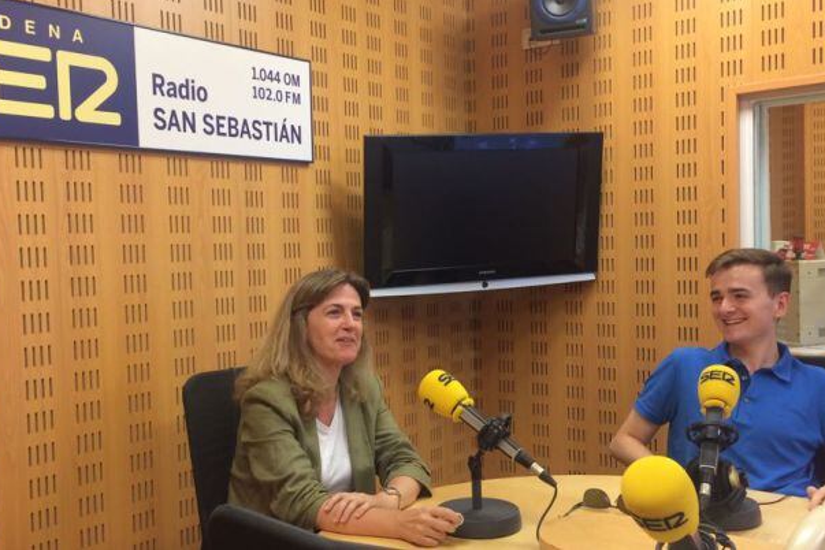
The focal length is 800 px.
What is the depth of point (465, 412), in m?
1.870
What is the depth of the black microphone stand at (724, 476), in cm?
176.0
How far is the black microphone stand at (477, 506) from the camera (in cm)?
187.6
